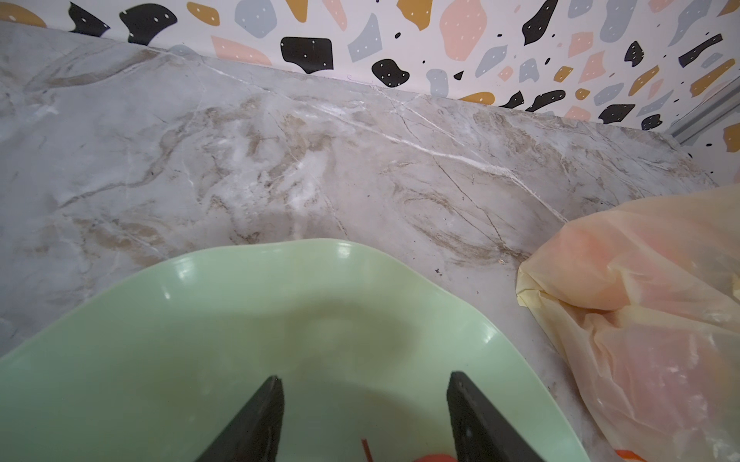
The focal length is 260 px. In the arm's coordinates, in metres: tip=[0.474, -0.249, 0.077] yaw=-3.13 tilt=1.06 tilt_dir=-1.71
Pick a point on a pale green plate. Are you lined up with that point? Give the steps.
Pale green plate: at (199, 320)
Spot straight below the gripper: (342, 396)
Gap right in the picture ≈ -0.067 m
Gap up in the picture ≈ 0.023 m
Picture right, in the arm's axes = (cos(yaw), sin(yaw)) = (cos(-3.13), sin(-3.13)) = (-1.000, -0.012)
Picture up, in the arm's axes = (-sin(yaw), cos(yaw)) = (0.012, -1.000)
Move = gap right · picture right + gap up · picture up = -0.067 · (-1.000, -0.012) + 0.023 · (0.012, -1.000) = (0.067, -0.022) m
Goal = tip + move = (0.474, -0.249) + (0.067, -0.022) = (0.541, -0.271) m
Distance to move = √(0.067² + (-0.022)²) = 0.071 m
Lined up (within 0.02 m)? 0.071 ≥ 0.02, so no
